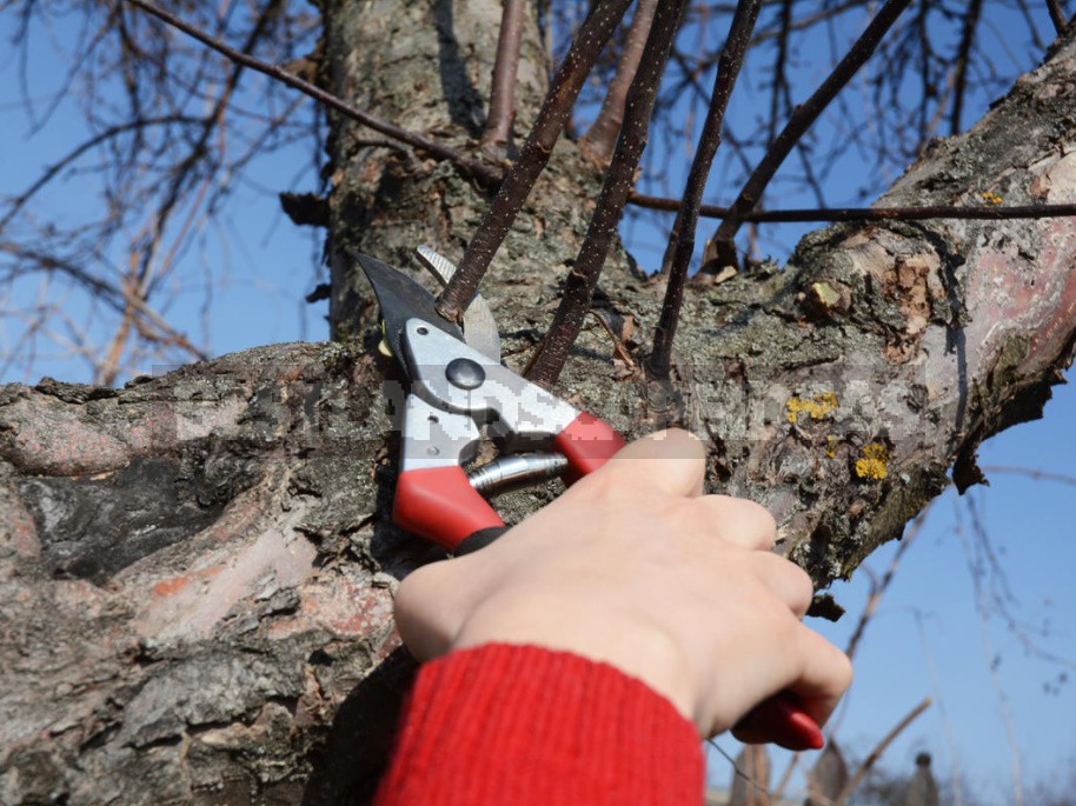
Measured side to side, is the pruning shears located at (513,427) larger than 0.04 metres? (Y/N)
Y
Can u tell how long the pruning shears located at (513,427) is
0.185 metres
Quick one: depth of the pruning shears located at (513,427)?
0.400 metres
